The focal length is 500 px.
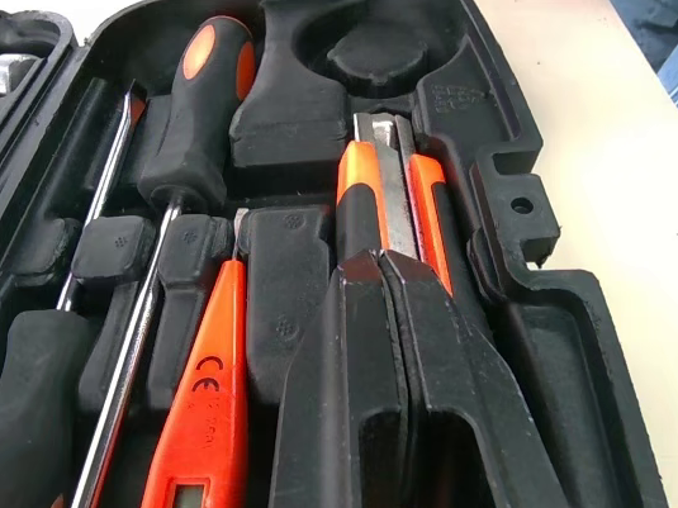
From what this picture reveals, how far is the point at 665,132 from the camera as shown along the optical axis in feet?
0.540

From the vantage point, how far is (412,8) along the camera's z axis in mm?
179

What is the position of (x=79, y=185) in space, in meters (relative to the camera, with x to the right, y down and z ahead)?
(-0.077, -0.021, 0.149)

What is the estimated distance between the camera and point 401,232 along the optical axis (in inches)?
4.75

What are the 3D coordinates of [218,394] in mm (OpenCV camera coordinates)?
(-24, 28, 102)

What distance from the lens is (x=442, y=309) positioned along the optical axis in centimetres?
7.7

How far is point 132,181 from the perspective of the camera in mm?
148

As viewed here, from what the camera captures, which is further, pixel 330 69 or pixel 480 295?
pixel 330 69

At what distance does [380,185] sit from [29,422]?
93mm

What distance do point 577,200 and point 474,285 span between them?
0.197 feet

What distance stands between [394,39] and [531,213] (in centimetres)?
9.6

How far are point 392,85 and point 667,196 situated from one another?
0.091 meters

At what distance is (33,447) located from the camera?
0.098m

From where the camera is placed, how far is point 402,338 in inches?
2.68

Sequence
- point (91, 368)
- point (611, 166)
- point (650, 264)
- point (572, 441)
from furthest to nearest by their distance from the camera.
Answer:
1. point (611, 166)
2. point (650, 264)
3. point (91, 368)
4. point (572, 441)

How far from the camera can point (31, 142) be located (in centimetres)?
14.7

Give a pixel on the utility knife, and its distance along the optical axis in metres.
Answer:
(390, 190), 0.129 metres

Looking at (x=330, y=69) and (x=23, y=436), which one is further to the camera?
(x=330, y=69)
